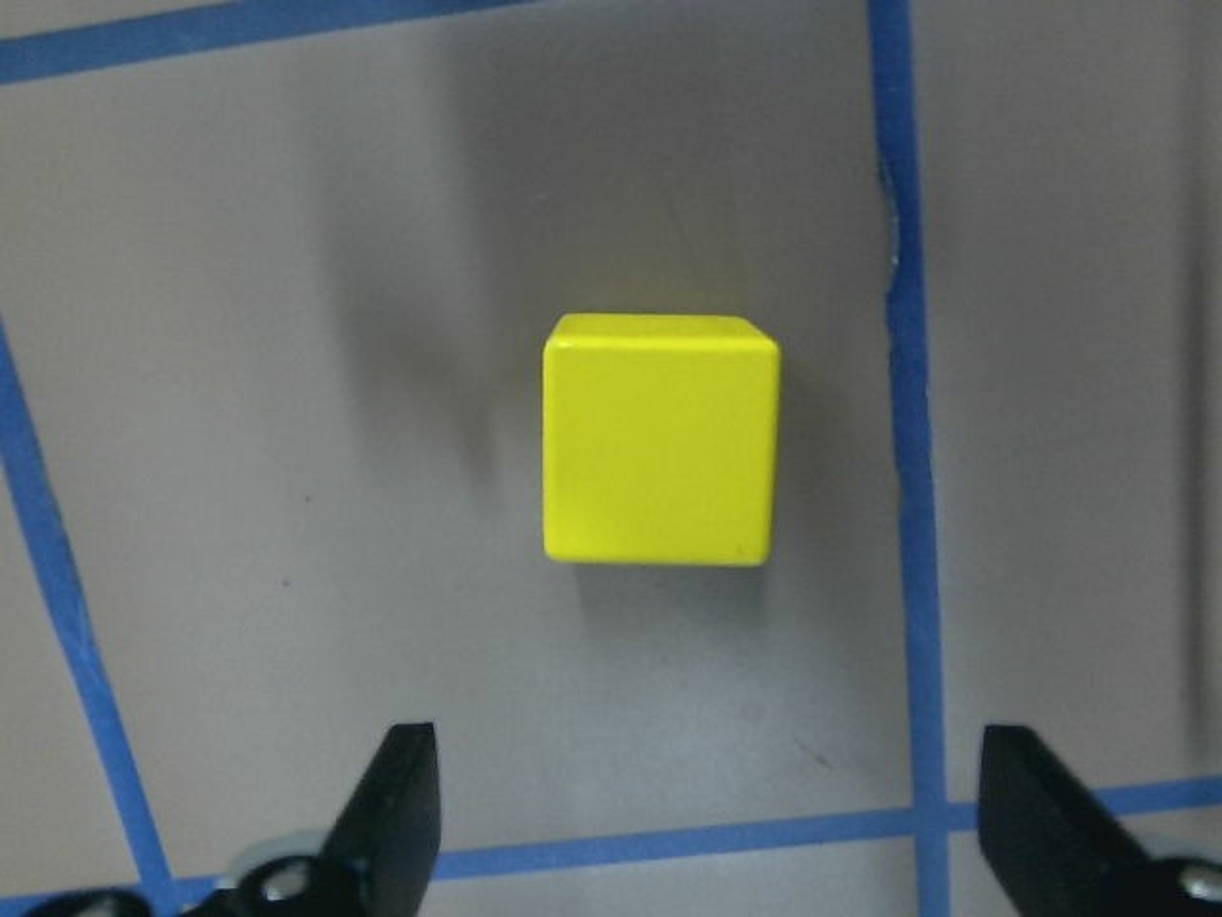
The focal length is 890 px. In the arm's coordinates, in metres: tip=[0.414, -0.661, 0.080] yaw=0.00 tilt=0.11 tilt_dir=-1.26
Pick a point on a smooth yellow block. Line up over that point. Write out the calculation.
Smooth yellow block: pixel (659, 402)
Going straight down, the gripper lands at: (676, 576)
Offset right in the picture ~ -0.003 m
Offset up in the picture ~ 0.040 m
Picture right, in the arm's axes = (cos(yaw), sin(yaw)) = (cos(0.00), sin(0.00)) = (1.000, 0.000)
Picture up, in the arm's axes = (-sin(yaw), cos(yaw)) = (0.000, 1.000)
Move = offset right * picture right + offset up * picture up = -0.003 * (1.000, 0.000) + 0.040 * (0.000, 1.000) = (-0.003, 0.040) m
Goal = tip + move = (0.414, -0.661) + (-0.003, 0.040) = (0.411, -0.621) m
Length of the move = sqrt((-0.003)**2 + 0.040**2) = 0.040 m
Lined up before moving (within 0.02 m)? 0.040 >= 0.02, so no
